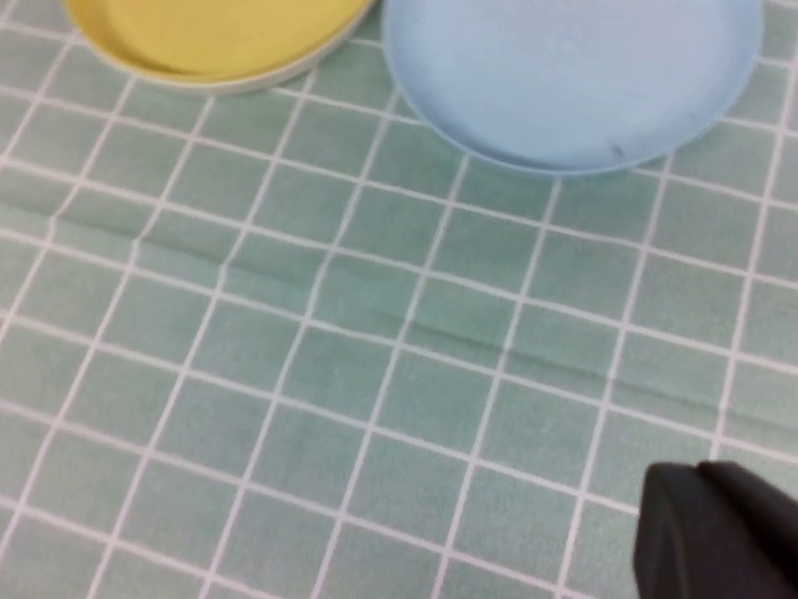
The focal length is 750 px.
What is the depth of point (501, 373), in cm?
34.8
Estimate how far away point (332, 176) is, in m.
0.39
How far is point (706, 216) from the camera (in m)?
0.37
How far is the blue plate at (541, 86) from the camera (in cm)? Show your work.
Real span ≈ 17.5 cm
Opposite edges: (400, 87), (743, 87)
Span in the image = 743 - 400 = 343 px
Distance = focal length * real span / span in the image = 750 * 17.5 / 343 = 38.3 cm
